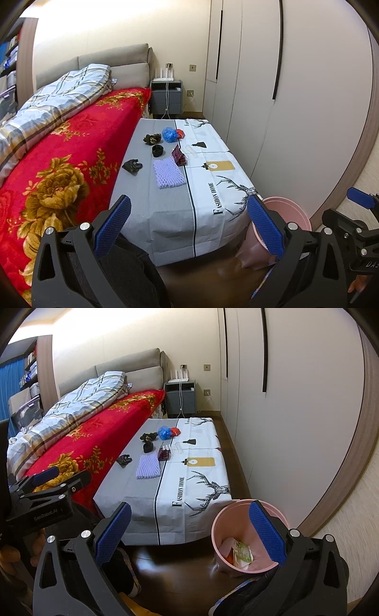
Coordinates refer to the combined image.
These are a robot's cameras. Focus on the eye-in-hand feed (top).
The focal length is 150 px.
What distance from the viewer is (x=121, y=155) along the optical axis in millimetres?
554

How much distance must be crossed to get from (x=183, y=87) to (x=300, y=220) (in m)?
1.81

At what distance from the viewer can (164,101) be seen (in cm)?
144.3

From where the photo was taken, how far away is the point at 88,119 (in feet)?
1.86

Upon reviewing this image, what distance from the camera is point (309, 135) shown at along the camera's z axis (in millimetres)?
390

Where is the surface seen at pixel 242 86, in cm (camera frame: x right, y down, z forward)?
(34.5, -44.5, 83.5)

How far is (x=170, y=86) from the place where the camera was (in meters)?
1.46

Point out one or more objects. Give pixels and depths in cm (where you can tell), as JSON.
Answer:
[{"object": "low cloth-covered table", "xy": [165, 208], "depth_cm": 37.7}, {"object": "grey nightstand", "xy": [167, 99], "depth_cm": 144.1}, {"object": "purple foam net", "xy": [169, 174]}, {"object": "red scrap", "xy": [180, 132], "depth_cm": 73.2}, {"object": "dark red wrapper", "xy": [179, 158], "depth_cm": 53.6}, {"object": "red flowered blanket", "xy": [59, 171]}]

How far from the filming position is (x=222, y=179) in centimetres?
49.7

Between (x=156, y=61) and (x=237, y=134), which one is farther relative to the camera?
(x=156, y=61)

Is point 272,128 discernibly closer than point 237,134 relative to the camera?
Yes

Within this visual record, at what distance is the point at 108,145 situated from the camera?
47.1 cm

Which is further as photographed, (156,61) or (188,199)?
(156,61)

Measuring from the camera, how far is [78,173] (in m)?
0.29

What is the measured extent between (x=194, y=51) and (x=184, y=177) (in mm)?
1688

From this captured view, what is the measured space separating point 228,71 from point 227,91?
0.18 metres

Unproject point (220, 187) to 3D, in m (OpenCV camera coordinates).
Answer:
(0.099, 0.106, 0.462)

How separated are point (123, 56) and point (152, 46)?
1.333ft
